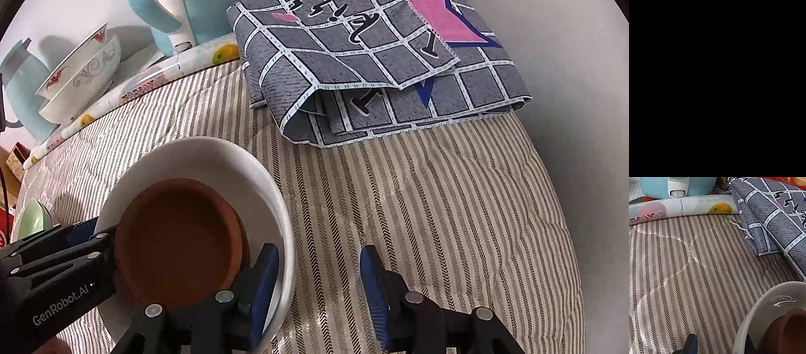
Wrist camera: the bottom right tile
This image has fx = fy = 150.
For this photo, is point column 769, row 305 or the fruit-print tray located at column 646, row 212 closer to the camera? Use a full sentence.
Weighing point column 769, row 305 against the fruit-print tray located at column 646, row 212 for camera distance, the nearer is point column 769, row 305.
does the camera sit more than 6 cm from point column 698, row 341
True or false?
True.
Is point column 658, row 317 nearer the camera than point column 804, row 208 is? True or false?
True.
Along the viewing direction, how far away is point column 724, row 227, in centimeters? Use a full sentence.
The scene depth at point column 724, row 227 is 23.0 cm.
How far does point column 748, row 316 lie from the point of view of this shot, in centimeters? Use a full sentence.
The camera sees point column 748, row 316 at a depth of 8.9 cm.
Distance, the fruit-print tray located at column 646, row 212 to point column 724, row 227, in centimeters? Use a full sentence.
A straight line from the fruit-print tray located at column 646, row 212 to point column 724, row 227 would be 11.8 cm long.
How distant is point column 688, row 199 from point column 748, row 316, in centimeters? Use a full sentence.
Going straight from point column 748, row 316 to point column 688, row 199 covers 18.9 cm.
